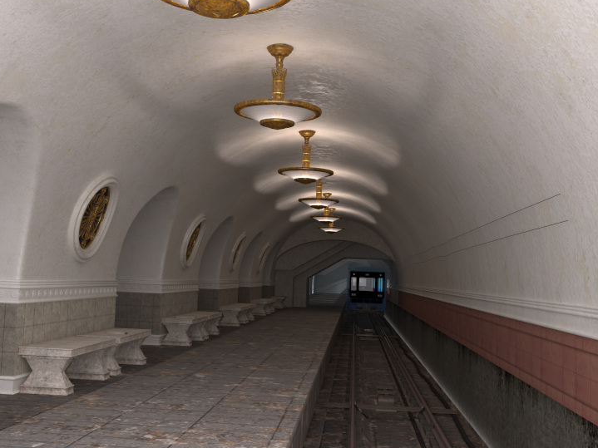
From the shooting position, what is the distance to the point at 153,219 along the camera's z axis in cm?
1375

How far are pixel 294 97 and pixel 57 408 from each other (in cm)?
564

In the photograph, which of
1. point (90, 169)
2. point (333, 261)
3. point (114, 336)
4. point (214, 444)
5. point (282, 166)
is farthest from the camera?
point (333, 261)

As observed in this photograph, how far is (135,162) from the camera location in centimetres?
1025

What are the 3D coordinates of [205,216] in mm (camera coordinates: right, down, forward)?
(-2001, -160, 15638)

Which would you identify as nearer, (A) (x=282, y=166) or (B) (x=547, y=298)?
(B) (x=547, y=298)

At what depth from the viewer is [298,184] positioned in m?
20.2

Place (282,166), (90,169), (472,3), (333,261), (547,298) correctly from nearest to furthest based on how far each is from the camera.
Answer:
(472,3) < (547,298) < (90,169) < (282,166) < (333,261)

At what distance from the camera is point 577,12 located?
14.5ft

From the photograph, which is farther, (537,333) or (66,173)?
(66,173)

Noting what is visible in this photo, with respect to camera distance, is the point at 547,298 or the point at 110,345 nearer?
the point at 547,298

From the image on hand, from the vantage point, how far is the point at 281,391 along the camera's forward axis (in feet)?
29.1

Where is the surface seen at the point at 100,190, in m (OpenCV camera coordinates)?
(-2.74, -0.46, 10.08)

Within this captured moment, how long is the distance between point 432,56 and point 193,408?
4.24 meters

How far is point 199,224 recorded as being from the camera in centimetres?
1575

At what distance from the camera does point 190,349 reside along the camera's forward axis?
13.3 m

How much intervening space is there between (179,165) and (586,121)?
784cm

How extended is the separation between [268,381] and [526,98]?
5287 mm

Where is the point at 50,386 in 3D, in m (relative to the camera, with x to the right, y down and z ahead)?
(-2.71, 1.77, 7.98)

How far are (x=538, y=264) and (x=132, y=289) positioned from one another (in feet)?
27.8

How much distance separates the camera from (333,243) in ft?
109

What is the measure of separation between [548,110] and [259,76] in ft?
15.3

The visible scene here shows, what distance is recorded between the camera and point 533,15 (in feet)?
16.2
